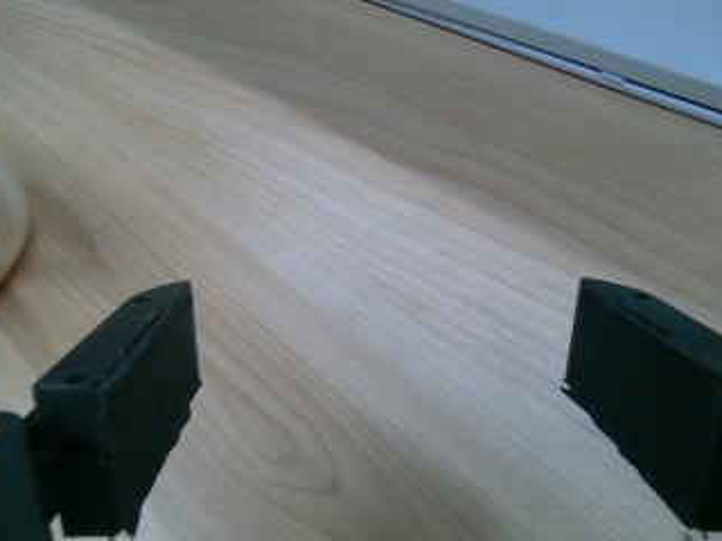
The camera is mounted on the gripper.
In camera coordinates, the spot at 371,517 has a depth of 5.0 inches.
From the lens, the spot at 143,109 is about 9.0 inches away.
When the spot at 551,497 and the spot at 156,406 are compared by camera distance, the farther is the spot at 551,497.
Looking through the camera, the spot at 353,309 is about 6.4 inches away.
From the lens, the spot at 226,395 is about 5.8 inches away.
